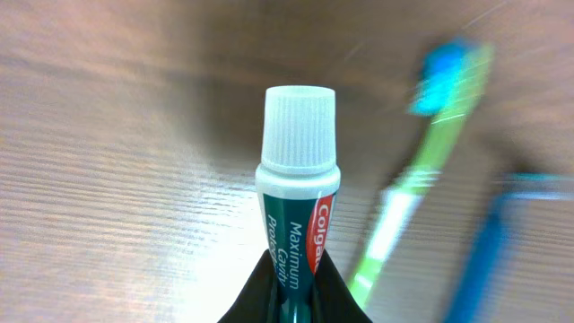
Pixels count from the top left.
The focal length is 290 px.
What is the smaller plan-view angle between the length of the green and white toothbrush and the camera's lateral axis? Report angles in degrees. 75°.
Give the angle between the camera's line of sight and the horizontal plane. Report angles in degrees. 77°.
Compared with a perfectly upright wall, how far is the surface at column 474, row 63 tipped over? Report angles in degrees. 87°.
